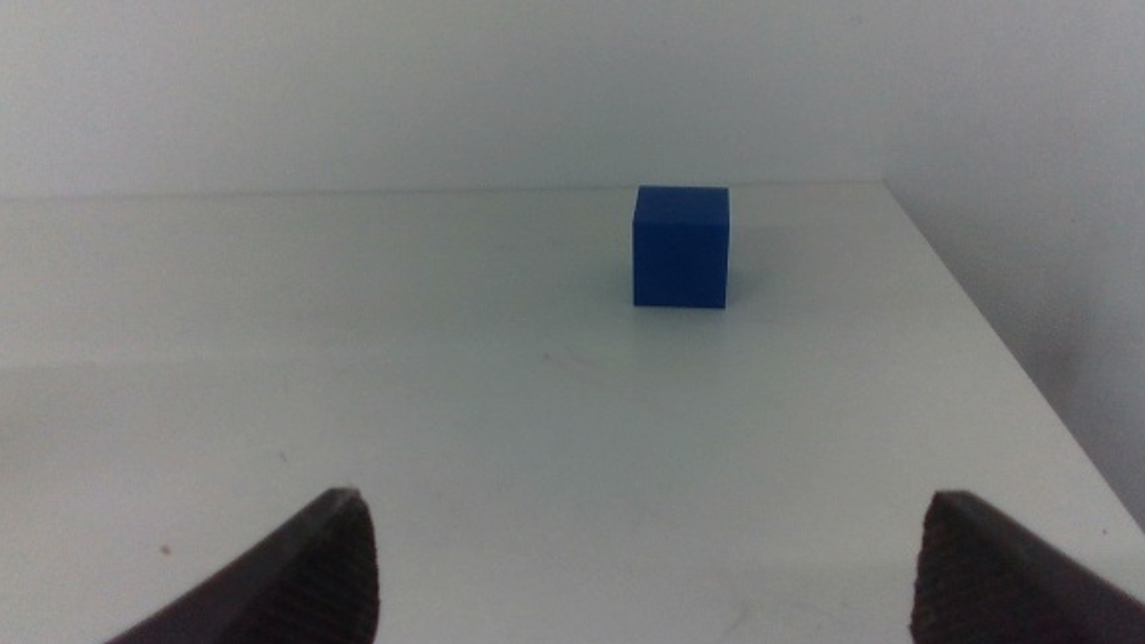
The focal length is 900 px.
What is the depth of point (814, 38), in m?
0.599
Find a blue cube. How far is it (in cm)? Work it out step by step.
Pixel: (680, 245)
Endpoints: (680, 187), (680, 307)
Size in pixels = 307 - 187 = 120 px
True size: about 6.8 cm
Distance = focal length * true size / size in pixels = 900 * 6.8 / 120 = 51.0 cm
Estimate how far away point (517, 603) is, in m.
0.310
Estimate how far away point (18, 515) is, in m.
0.356
